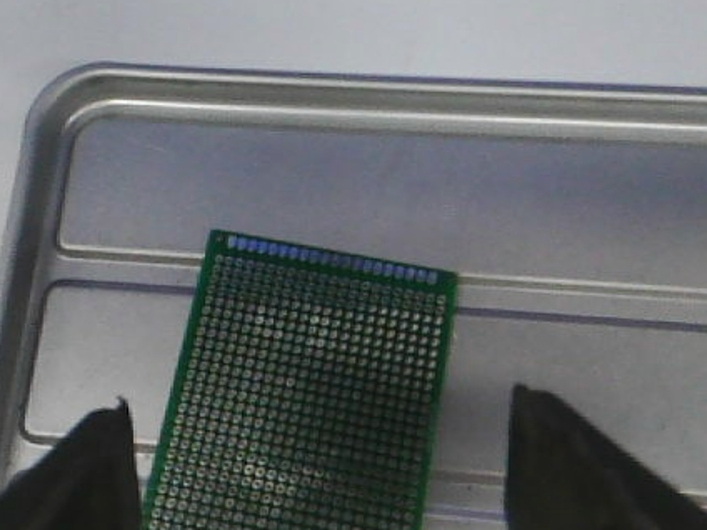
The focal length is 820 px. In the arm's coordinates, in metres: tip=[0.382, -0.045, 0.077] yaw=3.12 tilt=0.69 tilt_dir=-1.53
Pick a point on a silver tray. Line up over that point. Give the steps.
Silver tray: at (641, 240)
Going straight down, the gripper lands at: (340, 481)
Gap right in the picture: about 0.072 m
Gap up in the picture: about 0.053 m
Picture right, in the arm's axes = (cos(yaw), sin(yaw)) = (cos(3.12), sin(3.12)) = (-1.000, 0.022)
Picture up, in the arm's axes = (-sin(yaw), cos(yaw)) = (-0.022, -1.000)
Move = gap right * picture right + gap up * picture up = 0.072 * (-1.000, 0.022) + 0.053 * (-0.022, -1.000) = (-0.073, -0.051) m
Target = tip + move = (0.382, -0.045) + (-0.073, -0.051) = (0.309, -0.096) m
Distance to move = sqrt((-0.073)^2 + (-0.051)^2) = 0.089 m
Lined up to begin with (within 0.02 m)? 0.089 >= 0.02, so no
